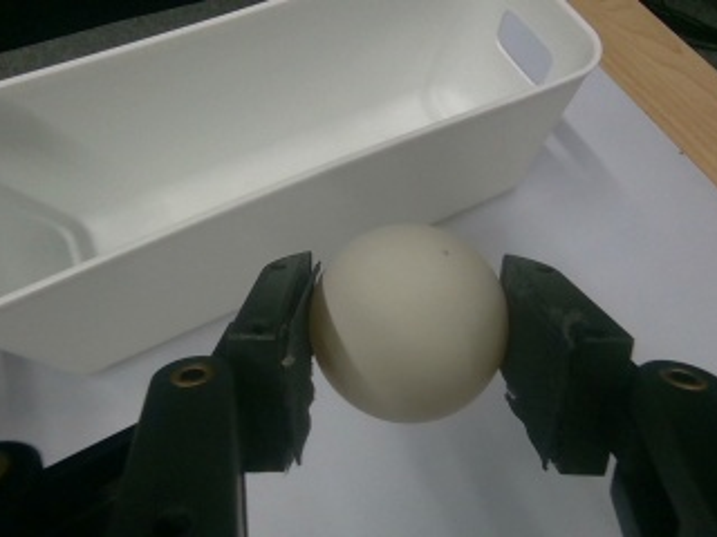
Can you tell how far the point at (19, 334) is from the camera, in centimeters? 17.0 centimeters.
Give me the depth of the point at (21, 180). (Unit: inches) The depth is 9.0 inches.
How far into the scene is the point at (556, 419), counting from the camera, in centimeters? 7.5 centimeters from the camera.
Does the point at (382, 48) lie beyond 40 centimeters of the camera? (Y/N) N
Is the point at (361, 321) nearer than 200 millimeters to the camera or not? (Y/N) Y
